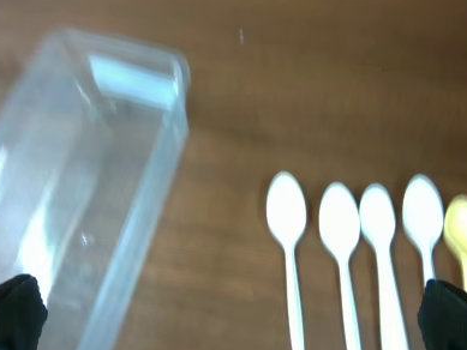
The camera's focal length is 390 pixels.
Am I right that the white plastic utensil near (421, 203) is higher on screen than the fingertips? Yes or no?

yes

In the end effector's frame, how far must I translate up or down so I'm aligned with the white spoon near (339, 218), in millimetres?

134 mm down

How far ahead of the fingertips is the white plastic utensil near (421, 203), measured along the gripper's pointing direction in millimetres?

roughly 241 mm

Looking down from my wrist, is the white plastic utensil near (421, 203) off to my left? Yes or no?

no

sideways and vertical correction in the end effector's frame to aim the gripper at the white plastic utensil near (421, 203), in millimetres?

178 mm to the right / 122 mm down

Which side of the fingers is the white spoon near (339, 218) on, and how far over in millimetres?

99 mm to the right

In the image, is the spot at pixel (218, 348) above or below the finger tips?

below

